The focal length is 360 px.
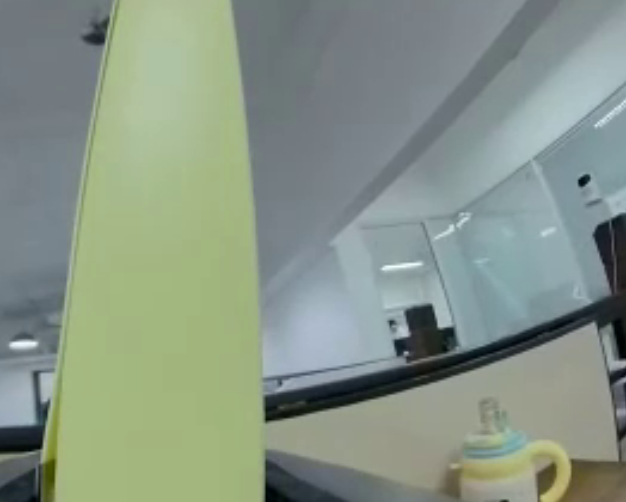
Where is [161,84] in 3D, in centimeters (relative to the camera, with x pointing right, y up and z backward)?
(-4.2, 5.2, -9.8)

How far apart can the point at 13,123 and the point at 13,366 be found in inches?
177.89

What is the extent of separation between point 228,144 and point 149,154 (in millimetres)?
23

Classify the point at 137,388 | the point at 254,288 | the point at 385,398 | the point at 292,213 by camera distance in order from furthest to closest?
the point at 292,213 > the point at 385,398 > the point at 254,288 > the point at 137,388

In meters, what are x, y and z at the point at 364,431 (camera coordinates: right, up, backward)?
(0.099, -0.289, -0.585)

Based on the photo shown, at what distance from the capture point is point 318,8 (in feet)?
9.093

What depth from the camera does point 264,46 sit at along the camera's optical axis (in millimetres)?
2951

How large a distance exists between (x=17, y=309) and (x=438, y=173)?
6627 mm

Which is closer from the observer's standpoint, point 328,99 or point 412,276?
point 328,99

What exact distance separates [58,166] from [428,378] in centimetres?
385.6

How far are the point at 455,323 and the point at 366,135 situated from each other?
2277 mm

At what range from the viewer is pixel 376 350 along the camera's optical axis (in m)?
3.498

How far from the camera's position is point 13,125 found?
7.874 ft

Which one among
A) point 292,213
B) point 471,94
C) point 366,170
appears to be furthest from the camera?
point 292,213

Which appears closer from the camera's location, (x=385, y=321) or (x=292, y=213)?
(x=385, y=321)

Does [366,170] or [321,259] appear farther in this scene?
[321,259]

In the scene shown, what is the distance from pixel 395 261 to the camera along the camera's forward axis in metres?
4.162

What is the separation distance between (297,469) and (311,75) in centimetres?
347.4

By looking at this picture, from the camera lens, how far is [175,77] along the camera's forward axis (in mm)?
102

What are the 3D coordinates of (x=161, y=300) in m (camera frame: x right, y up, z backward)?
(-0.034, -0.011, -0.077)

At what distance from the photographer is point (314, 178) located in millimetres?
3458

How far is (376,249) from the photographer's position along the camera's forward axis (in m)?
4.147

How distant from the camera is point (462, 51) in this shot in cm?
191.3
